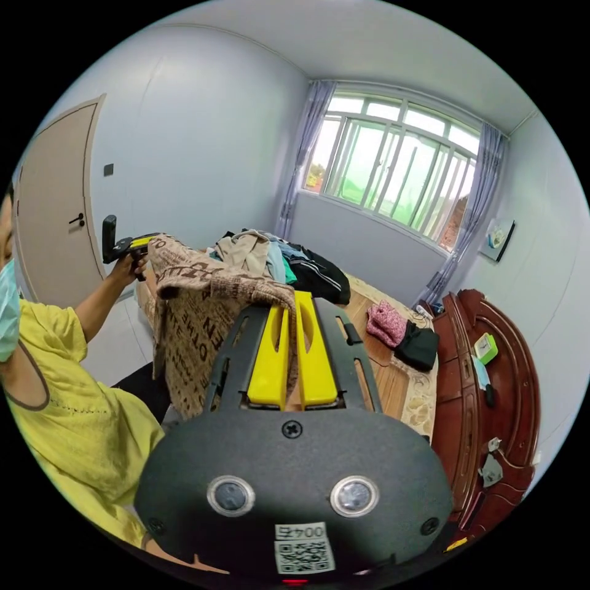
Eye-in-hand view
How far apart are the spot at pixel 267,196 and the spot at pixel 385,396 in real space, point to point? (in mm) 2769 mm.
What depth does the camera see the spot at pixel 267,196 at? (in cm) 233.5 cm.
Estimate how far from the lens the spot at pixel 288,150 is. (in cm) 203.1 cm.
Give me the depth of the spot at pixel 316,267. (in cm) 123.1 cm.
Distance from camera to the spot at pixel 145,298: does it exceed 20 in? Yes.
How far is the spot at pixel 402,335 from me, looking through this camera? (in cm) 102.9 cm.
